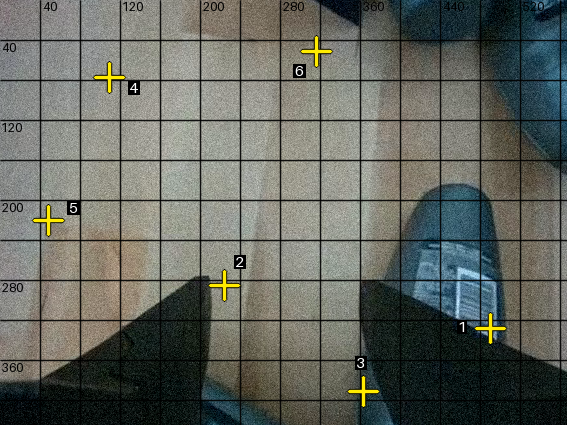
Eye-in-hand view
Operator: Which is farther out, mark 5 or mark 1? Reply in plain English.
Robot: Mark 5 is further.
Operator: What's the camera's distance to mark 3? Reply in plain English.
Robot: Estimated at 14.7 centimeters.
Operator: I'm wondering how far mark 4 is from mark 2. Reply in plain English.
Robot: Just about 10.3 centimeters.
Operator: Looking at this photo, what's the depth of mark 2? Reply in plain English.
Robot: The depth is 16.9 centimeters.
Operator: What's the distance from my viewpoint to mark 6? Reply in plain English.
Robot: About 19.0 centimeters.
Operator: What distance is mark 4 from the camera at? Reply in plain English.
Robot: Roughly 17.9 centimeters from the viewpoint.
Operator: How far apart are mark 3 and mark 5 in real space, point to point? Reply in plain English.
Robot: roughly 14.0 centimeters
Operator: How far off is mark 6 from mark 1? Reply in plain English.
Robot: Somewhere around 13.1 centimeters.
